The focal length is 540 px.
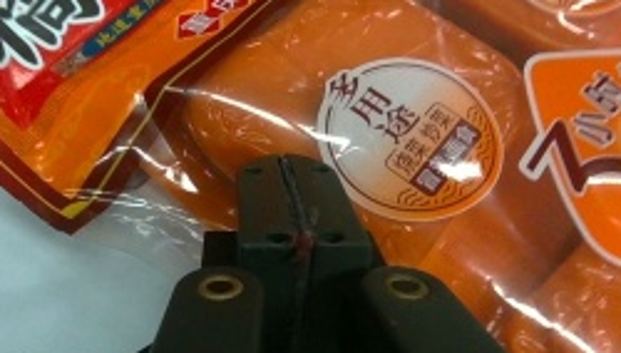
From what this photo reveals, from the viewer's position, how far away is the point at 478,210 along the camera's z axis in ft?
0.373

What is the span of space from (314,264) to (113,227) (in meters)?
0.041

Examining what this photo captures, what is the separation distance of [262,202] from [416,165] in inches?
1.48

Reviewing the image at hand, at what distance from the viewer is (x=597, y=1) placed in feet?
0.504

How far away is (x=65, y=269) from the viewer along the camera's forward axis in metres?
0.108

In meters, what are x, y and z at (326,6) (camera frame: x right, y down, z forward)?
(0.003, -0.041, 0.132)

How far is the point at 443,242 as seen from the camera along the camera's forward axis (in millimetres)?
108

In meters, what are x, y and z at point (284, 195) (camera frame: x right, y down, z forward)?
(-0.005, 0.003, 0.093)

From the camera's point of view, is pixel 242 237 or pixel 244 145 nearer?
pixel 242 237

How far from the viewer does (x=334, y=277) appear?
0.081m

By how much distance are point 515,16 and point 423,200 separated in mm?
63

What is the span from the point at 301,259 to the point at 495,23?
3.63 inches

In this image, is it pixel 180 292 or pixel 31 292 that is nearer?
pixel 180 292

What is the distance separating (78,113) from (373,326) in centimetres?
6.6

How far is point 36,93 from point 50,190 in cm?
2.1

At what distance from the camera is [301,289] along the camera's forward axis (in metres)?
0.080

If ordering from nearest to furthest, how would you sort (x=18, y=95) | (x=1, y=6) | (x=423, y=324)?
(x=423, y=324), (x=18, y=95), (x=1, y=6)

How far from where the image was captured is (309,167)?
0.102m

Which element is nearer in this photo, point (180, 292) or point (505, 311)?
point (180, 292)

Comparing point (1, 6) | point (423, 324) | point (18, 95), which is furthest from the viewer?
point (1, 6)

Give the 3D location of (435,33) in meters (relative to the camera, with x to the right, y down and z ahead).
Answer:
(0.029, -0.034, 0.134)

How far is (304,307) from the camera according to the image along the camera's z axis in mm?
81

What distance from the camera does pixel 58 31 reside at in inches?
4.76
